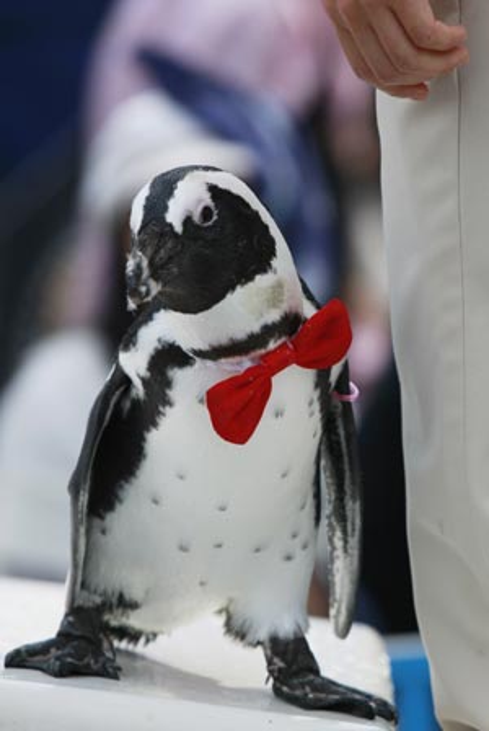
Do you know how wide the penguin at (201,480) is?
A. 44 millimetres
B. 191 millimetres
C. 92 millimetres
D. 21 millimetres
B
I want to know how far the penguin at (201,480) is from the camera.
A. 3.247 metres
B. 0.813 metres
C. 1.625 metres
C
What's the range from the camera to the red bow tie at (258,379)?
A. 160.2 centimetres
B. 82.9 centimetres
A
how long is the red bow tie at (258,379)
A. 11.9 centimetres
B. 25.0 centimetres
A
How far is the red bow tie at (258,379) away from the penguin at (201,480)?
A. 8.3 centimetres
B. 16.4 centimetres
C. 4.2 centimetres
A
